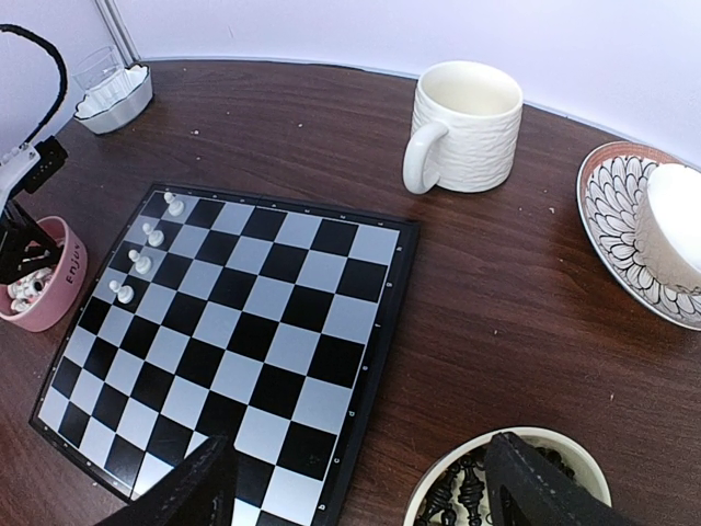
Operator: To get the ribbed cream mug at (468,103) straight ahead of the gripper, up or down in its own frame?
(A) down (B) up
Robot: B
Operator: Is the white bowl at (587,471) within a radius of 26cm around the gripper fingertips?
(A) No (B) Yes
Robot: B
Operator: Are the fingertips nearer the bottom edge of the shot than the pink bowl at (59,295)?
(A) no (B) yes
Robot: B
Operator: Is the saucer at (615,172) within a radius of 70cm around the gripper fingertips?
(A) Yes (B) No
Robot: A
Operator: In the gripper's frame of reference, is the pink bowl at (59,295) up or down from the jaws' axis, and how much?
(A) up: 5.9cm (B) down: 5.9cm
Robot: B
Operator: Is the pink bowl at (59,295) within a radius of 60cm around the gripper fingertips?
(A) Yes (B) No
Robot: A
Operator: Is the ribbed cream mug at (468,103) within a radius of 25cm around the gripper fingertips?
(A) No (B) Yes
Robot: A
